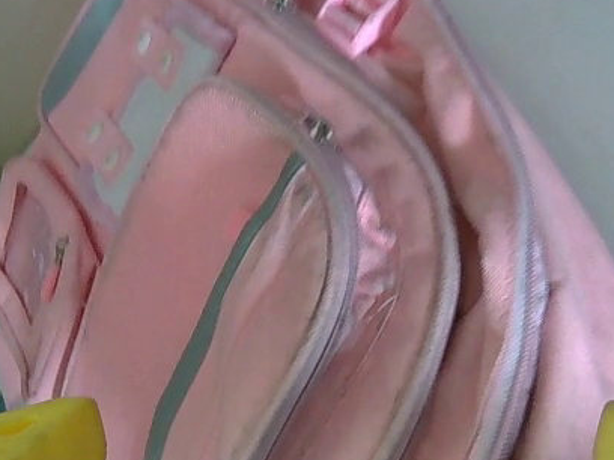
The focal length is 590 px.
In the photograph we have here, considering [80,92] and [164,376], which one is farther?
[80,92]

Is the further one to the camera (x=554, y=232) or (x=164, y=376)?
(x=164, y=376)

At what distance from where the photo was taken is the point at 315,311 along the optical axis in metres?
0.183

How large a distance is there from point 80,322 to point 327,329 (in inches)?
7.80

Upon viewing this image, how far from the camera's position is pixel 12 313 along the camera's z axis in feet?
1.355

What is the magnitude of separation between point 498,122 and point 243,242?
0.330 ft

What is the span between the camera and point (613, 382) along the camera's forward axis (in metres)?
0.194

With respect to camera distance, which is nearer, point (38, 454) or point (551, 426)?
point (38, 454)

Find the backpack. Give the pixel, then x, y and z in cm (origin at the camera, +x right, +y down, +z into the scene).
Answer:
[270, 308], at (-1.2, 2.6, 19.9)

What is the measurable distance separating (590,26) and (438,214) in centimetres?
12.9

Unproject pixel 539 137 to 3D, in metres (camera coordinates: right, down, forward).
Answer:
(0.104, -0.041, 0.256)

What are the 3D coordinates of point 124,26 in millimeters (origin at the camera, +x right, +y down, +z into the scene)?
(-114, -127, 370)

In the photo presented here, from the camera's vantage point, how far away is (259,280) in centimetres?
20.6

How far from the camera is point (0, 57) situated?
56.0 centimetres

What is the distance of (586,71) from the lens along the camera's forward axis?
0.248m

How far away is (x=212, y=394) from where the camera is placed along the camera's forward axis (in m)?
0.222

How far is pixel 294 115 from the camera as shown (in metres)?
0.224

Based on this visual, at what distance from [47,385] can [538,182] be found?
0.286m
